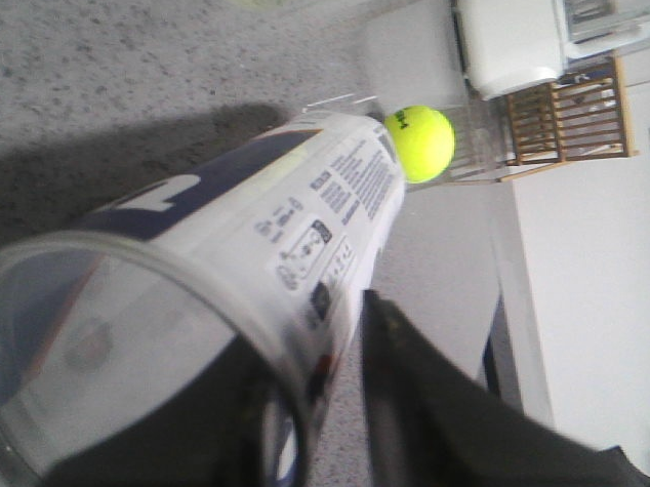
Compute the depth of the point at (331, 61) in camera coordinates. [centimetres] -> 35.1 cm or so.
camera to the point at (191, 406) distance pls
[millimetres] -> That's 76 mm.
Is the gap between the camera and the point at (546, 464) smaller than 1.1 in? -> Nope.
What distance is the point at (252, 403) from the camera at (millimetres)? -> About 81 mm.
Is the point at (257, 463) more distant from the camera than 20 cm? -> Nope.
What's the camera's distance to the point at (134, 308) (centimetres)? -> Approximately 15.4 cm.
